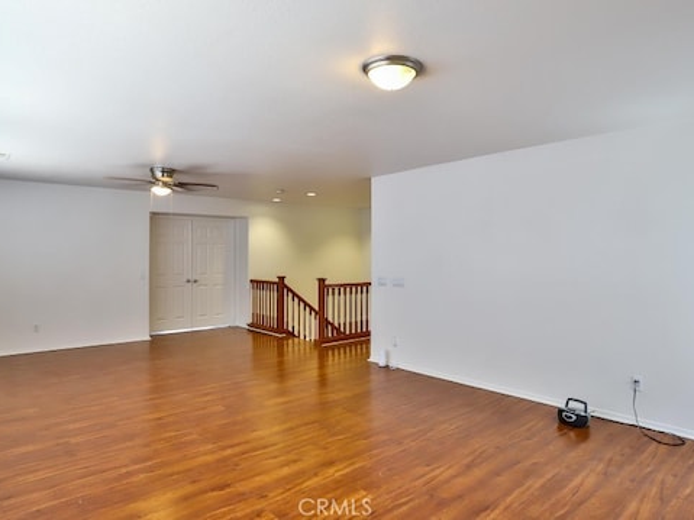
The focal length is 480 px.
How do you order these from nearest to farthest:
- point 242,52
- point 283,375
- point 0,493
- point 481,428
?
point 242,52
point 0,493
point 481,428
point 283,375

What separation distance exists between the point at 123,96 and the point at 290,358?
417 centimetres

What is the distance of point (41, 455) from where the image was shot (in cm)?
335

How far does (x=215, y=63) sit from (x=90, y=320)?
5.94 metres

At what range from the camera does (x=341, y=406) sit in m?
4.37

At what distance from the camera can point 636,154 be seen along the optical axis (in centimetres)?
380

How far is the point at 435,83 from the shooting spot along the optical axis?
110 inches

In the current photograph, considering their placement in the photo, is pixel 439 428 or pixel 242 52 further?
pixel 439 428

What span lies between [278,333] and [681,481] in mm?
6179

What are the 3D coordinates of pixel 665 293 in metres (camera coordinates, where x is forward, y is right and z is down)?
(3.67, 2.50, 0.26)

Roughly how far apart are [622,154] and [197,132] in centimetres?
348

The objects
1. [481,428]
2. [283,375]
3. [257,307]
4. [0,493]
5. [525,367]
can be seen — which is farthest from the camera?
[257,307]

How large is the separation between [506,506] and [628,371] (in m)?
1.95

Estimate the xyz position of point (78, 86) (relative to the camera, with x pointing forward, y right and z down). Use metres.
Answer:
(2.85, -1.58, -1.02)

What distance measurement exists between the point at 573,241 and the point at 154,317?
22.3 feet

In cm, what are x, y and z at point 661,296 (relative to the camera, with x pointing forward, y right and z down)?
(369, 248, 29)

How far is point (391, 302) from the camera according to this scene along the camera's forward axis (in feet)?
19.5

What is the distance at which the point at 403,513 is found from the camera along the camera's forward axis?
2546 millimetres

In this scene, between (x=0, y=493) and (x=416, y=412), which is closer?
(x=0, y=493)

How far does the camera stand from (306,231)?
9.55 meters

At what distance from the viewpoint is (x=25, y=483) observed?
2.94 meters

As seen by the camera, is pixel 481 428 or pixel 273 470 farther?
pixel 481 428

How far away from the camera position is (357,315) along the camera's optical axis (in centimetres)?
807
